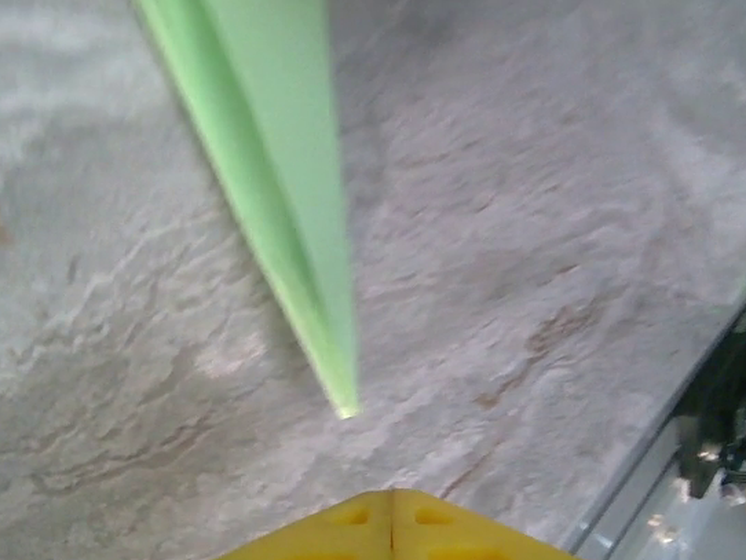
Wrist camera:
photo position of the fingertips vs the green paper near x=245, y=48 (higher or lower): lower
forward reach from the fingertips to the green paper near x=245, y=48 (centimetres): 3
